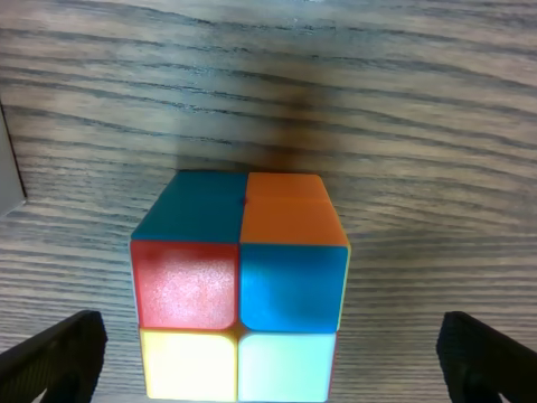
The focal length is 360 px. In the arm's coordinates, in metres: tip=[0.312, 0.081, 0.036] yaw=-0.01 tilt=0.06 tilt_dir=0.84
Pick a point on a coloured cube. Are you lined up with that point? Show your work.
Coloured cube: at (241, 245)
Where the gripper would land: (265, 333)
Gap right in the image ~ -0.005 m
Gap up in the image ~ 0.029 m
Image right, in the arm's axes = (cos(yaw), sin(yaw)) = (cos(-0.01), sin(-0.01)) = (1.000, -0.010)
Image up, in the arm's axes = (-sin(yaw), cos(yaw)) = (0.010, 1.000)
Move = gap right * image right + gap up * image up = -0.005 * (1.000, -0.010) + 0.029 * (0.010, 1.000) = (-0.005, 0.029) m
Goal = tip + move = (0.312, 0.081) + (-0.005, 0.029) = (0.307, 0.110) m
Length of the move = sqrt((-0.005)**2 + 0.029**2) = 0.029 m
Lined up (within 0.02 m)? 0.029 >= 0.02, so no
